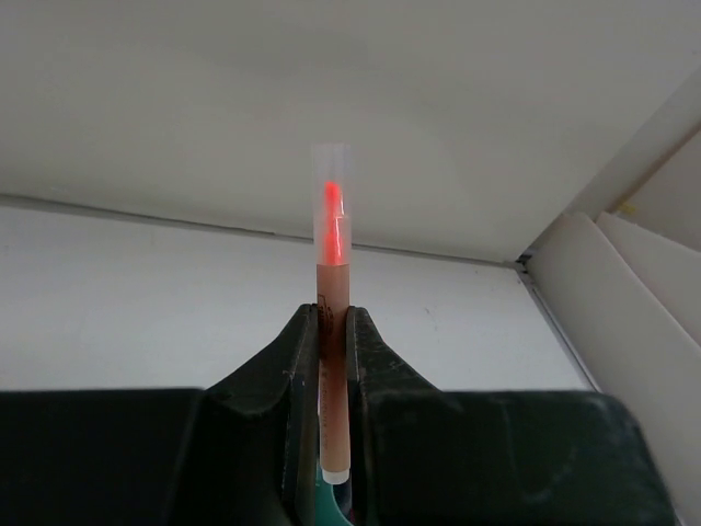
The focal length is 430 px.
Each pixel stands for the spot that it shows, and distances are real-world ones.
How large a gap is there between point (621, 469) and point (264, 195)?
0.604 metres

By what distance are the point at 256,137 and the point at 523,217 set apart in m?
0.497

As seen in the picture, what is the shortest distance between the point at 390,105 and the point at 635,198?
605mm

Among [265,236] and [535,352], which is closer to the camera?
[265,236]

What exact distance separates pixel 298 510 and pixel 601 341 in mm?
819

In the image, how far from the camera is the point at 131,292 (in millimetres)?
483

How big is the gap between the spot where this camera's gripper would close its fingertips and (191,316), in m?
0.392

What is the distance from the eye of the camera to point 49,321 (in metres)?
0.425

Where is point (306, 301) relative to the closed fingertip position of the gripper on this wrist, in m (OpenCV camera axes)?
(-0.059, 0.028, 0.430)

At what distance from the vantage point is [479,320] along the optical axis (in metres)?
0.703

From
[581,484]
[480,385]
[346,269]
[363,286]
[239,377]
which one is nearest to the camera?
[581,484]

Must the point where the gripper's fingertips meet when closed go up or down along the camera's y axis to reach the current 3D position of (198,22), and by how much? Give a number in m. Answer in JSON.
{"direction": "up", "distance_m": 0.262}

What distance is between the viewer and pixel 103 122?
475mm

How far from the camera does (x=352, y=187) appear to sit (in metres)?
0.629

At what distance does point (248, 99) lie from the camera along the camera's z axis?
49.4 centimetres

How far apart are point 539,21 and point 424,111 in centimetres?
16.4

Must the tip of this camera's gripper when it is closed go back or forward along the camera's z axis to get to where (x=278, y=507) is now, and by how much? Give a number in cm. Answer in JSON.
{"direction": "back", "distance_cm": 8.0}

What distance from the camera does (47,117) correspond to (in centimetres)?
45.8

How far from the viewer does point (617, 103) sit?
62.0 cm

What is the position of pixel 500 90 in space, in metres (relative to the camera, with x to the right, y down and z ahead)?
(0.192, -0.234, 0.559)

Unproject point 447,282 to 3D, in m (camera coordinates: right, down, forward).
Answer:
(0.161, 0.022, 0.739)

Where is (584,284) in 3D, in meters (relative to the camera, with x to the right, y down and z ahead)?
(0.434, 0.029, 0.801)

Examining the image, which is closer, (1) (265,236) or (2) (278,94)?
(2) (278,94)

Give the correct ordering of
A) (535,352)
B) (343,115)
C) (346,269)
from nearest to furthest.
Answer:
(346,269), (343,115), (535,352)

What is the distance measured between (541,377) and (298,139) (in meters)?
0.513

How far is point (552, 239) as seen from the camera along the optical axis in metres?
0.874

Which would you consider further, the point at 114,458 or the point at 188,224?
the point at 188,224
